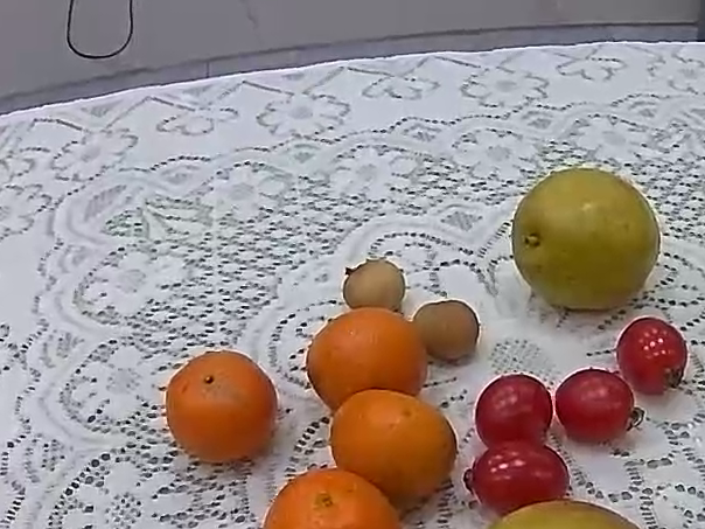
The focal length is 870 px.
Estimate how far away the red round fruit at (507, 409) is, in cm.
32.8
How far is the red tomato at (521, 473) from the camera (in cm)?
30.8
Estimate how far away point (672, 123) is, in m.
0.532
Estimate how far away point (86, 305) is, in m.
0.407
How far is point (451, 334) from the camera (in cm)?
36.6
